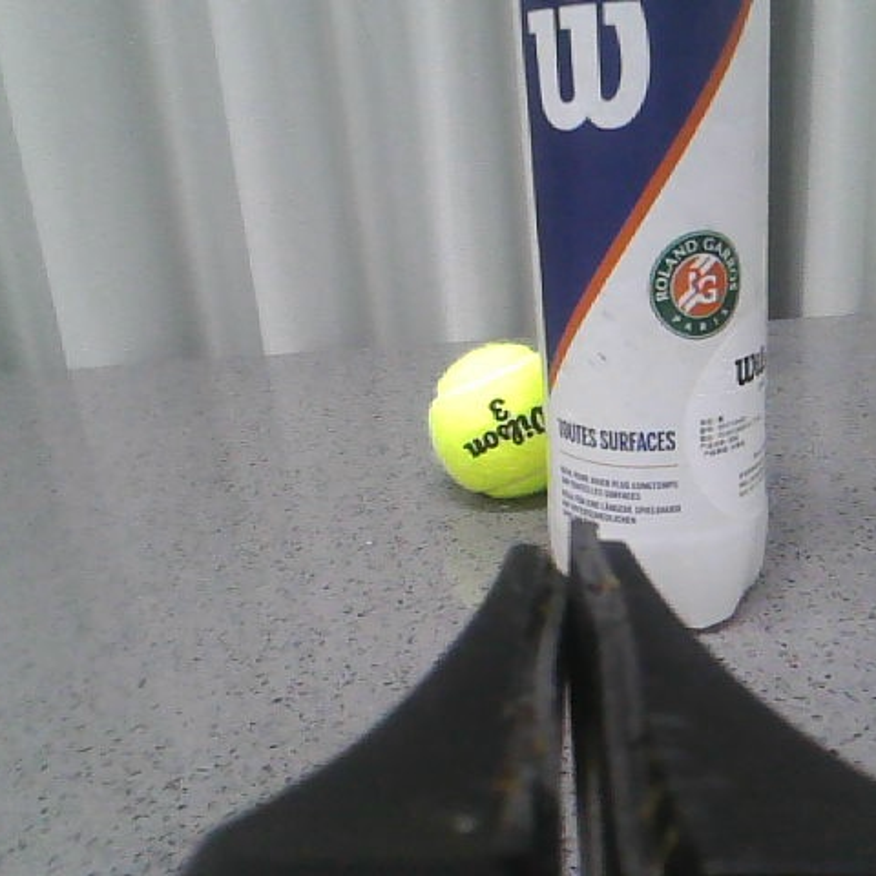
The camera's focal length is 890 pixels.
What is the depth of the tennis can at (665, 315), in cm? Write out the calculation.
Actual size ≈ 6.8 cm
Opposite edges: (539, 315), (767, 315)
Size in the image = 767 - 539 = 228 px
Depth = focal length × actual size / size in the image = 890 × 6.8 / 228 = 26.5 cm
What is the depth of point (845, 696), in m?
0.257
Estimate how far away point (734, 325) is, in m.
0.259
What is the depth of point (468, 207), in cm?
64.5
